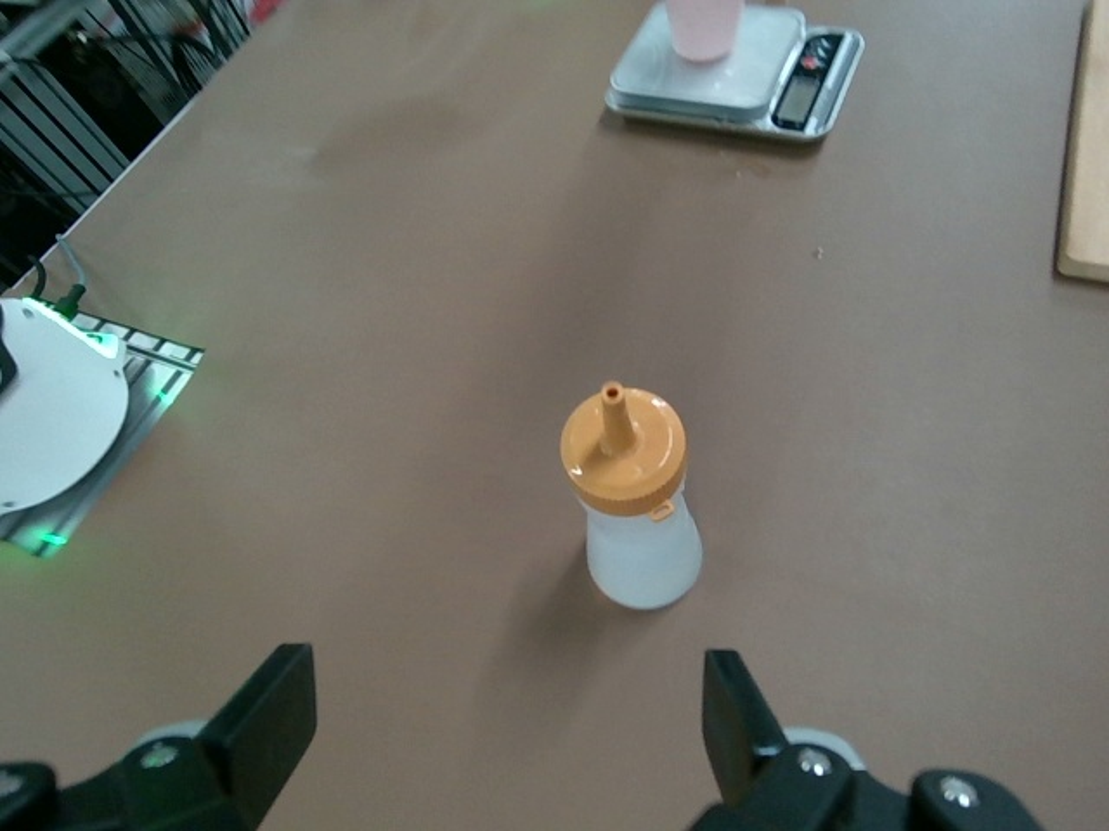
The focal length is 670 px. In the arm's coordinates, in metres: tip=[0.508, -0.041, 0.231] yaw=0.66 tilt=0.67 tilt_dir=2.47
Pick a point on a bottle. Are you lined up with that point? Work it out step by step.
Bottle: pixel (626, 437)
Spot straight below the gripper: (619, 741)
Offset right in the image: about 0.027 m
Offset up in the image: about 0.095 m
Image right, in the arm's axes = (cos(yaw), sin(yaw)) = (cos(0.66), sin(0.66)) = (0.790, 0.613)
Image up, in the arm's axes = (-sin(yaw), cos(yaw)) = (-0.613, 0.790)
Move = offset right * image right + offset up * image up = 0.027 * (0.790, 0.613) + 0.095 * (-0.613, 0.790) = (-0.037, 0.092) m
Goal = tip + move = (0.508, -0.041) + (-0.037, 0.092) = (0.471, 0.051) m
Length of the move = sqrt((-0.037)^2 + 0.092^2) = 0.099 m
Lined up (within 0.02 m)? 0.099 >= 0.02, so no
